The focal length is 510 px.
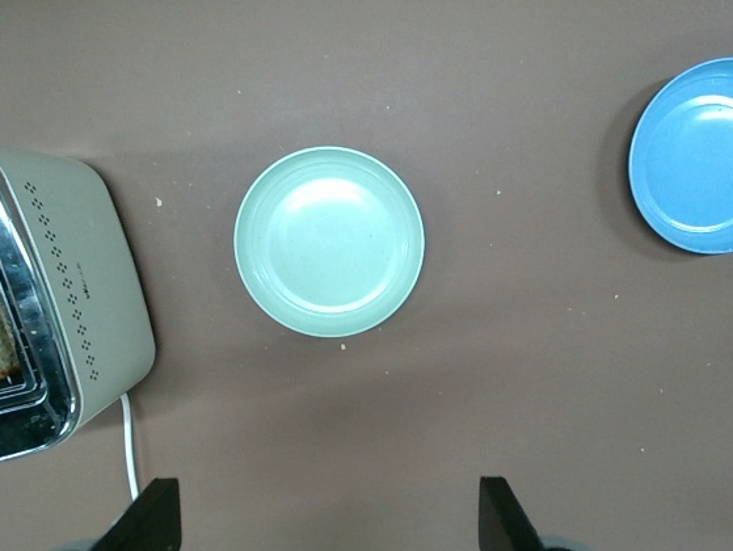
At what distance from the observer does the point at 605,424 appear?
1.933ft

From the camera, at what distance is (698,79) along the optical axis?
524 mm

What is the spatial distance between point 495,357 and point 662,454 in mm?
241

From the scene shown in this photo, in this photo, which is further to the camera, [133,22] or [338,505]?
[338,505]

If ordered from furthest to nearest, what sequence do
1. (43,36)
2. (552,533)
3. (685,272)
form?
1. (552,533)
2. (685,272)
3. (43,36)

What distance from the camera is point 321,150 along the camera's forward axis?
518 millimetres

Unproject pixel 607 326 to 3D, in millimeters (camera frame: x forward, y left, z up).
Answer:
(574, -274, -57)

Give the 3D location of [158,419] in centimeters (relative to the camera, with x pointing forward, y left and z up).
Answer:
(57.4, 24.0, -16.5)

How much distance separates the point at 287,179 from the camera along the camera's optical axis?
53.0 centimetres

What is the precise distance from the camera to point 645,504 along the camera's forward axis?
0.604 m

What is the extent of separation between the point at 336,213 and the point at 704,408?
0.487 metres

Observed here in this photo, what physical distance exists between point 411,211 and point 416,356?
163mm

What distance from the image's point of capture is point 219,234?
0.549 m

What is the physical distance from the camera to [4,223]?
0.367 m

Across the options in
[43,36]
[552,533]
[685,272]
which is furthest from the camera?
[552,533]

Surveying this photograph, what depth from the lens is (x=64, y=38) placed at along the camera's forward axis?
520 mm

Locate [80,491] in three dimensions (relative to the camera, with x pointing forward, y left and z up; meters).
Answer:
(0.581, 0.336, -0.254)

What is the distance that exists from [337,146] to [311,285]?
0.150m

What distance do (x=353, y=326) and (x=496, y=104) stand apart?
10.95 inches

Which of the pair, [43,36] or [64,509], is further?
[64,509]

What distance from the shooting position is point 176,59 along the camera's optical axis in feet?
1.724

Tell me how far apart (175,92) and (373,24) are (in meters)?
0.215
